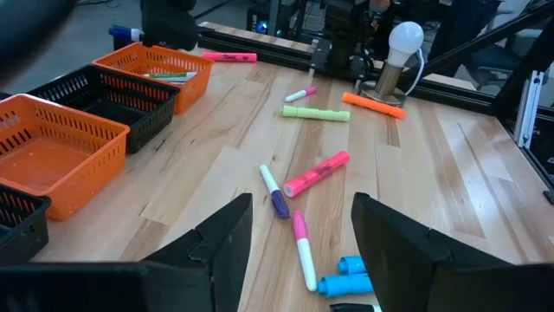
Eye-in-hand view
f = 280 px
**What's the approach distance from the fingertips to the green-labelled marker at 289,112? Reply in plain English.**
To be level with the green-labelled marker at 289,112, the gripper must still advance 385 mm.

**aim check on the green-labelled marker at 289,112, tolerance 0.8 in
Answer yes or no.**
no

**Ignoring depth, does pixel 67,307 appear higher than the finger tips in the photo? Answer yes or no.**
No.

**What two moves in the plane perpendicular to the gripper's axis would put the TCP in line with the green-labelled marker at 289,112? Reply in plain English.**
Aligning the claw with the green-labelled marker at 289,112 in the gripper's frame takes 7 mm to the right and 35 mm down.

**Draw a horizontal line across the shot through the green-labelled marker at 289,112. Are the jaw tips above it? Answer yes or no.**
No.

